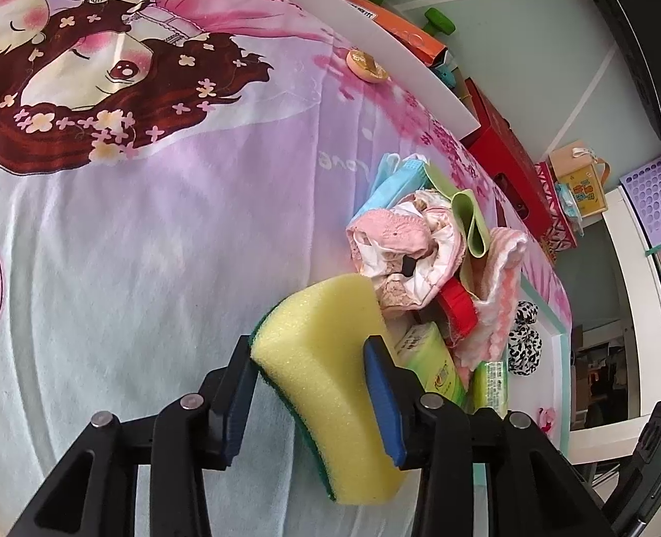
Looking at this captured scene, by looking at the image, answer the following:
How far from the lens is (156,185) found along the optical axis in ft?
0.413

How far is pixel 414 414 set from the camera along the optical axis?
0.075 metres

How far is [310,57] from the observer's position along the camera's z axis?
0.817 feet

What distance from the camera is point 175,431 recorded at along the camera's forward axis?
0.200 feet

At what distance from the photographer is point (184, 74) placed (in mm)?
154

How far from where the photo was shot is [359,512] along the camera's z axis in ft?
0.441

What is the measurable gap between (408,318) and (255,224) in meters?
0.119

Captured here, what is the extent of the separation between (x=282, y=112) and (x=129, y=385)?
0.629 feet

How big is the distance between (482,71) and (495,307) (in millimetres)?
714

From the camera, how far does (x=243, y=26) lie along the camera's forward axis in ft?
0.678

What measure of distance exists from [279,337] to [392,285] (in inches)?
3.37

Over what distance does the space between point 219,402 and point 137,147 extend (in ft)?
0.422

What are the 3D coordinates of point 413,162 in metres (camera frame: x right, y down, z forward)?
(0.062, -0.077, 0.211)

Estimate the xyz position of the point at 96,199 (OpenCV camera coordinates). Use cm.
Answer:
(-10.4, -3.1, 10.5)

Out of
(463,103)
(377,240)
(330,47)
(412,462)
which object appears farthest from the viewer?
(463,103)

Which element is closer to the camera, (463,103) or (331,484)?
(331,484)

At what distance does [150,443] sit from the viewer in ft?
0.202

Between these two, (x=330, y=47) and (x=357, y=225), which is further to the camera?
(x=330, y=47)

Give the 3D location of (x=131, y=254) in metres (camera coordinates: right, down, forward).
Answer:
(-0.084, -0.006, 0.111)

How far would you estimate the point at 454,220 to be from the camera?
0.161 meters

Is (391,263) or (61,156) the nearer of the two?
(61,156)

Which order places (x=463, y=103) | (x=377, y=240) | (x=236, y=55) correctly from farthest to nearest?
(x=463, y=103) → (x=236, y=55) → (x=377, y=240)

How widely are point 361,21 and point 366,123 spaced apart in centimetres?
21.9
